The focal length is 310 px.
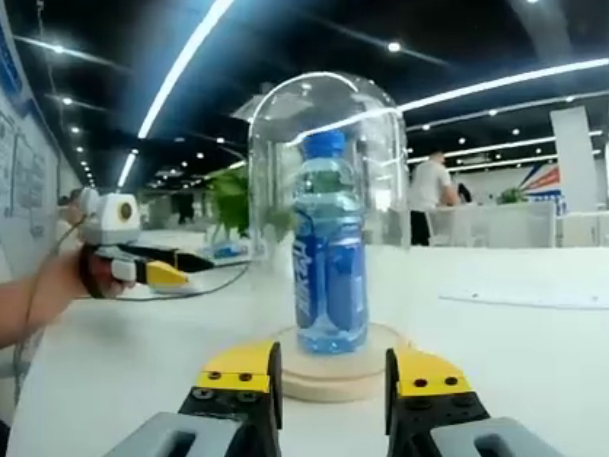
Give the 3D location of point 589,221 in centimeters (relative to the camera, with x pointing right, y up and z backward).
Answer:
(269.9, -2.2, -201.0)

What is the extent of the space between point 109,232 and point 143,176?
17.605 ft

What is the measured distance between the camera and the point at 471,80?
3322 mm

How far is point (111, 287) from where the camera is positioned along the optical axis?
331 millimetres

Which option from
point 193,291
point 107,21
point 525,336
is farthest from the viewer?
point 107,21

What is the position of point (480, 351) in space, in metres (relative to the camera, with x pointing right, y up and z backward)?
(0.171, -0.129, -0.255)

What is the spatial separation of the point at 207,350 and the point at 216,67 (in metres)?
3.806

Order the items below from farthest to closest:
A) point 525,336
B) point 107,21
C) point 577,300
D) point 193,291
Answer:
1. point 107,21
2. point 193,291
3. point 577,300
4. point 525,336

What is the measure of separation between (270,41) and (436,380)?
3525mm

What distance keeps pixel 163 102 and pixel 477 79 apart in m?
4.441

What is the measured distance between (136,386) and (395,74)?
159.70 inches

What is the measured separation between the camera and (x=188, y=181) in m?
5.010

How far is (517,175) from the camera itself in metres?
4.352

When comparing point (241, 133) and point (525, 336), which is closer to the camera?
point (525, 336)

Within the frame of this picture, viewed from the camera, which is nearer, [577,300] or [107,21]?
[577,300]

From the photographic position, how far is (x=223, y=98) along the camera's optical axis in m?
4.058

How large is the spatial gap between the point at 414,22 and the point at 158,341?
10.897 ft

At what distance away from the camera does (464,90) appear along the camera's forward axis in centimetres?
346.7

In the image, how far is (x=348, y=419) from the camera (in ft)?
0.611

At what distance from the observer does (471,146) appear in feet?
14.999

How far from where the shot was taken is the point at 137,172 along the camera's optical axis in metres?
4.964

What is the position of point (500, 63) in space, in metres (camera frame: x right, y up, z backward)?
(2.403, 2.018, -2.839)
